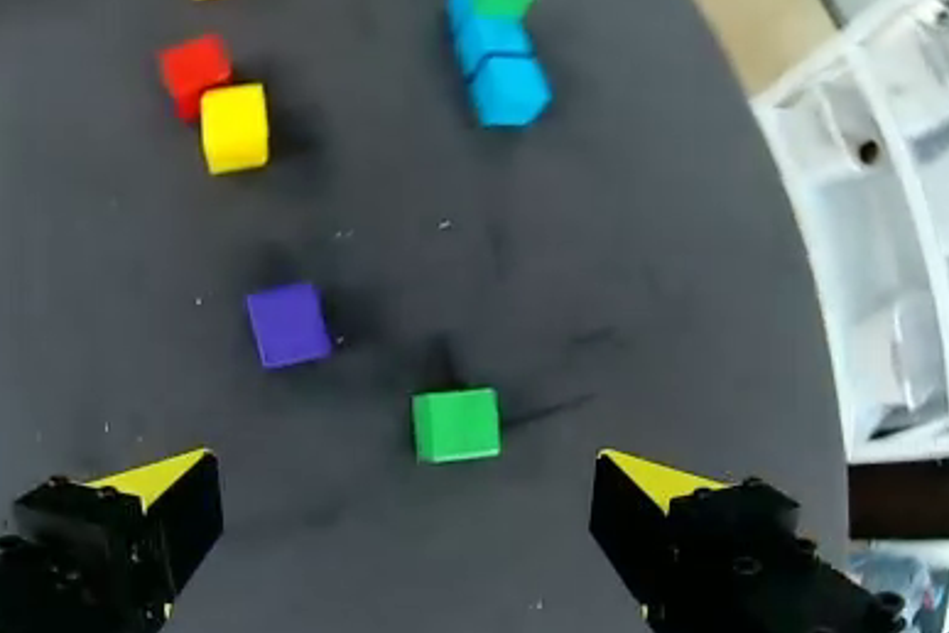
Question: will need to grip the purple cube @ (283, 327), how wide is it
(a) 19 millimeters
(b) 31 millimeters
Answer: (b)

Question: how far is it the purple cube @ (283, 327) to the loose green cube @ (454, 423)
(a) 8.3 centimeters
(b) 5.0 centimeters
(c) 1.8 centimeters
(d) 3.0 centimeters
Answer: (a)

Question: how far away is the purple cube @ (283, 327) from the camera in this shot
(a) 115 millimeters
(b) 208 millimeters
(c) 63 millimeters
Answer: (b)

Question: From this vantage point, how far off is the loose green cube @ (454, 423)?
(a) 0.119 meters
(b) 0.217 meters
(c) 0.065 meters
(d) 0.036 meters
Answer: (b)

